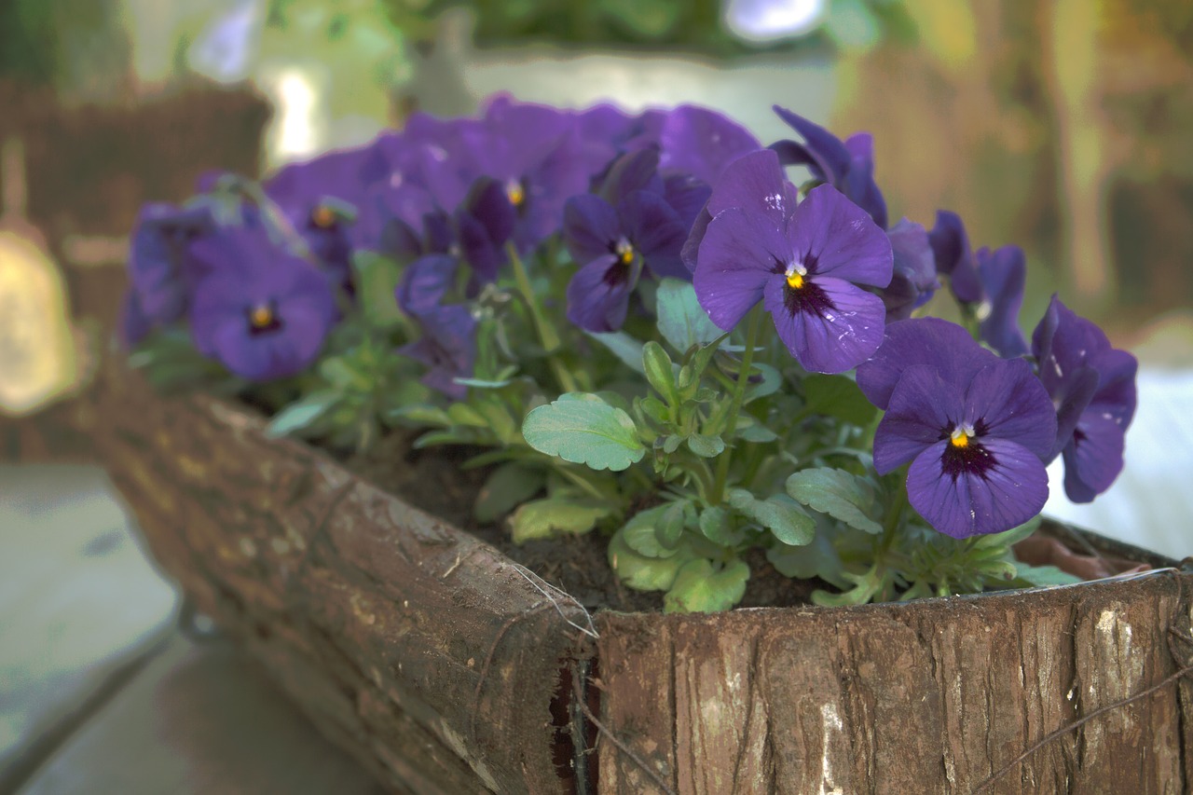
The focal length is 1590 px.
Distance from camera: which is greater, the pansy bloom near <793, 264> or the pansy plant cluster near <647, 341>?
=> pansy plant cluster
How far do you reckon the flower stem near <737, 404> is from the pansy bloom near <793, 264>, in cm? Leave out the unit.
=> 4.0
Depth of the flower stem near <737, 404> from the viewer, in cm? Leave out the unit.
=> 40.7
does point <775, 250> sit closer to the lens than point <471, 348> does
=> Yes.
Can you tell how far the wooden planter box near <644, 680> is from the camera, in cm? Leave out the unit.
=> 37.0
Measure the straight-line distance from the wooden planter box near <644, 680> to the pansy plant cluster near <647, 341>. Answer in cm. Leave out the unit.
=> 13.2
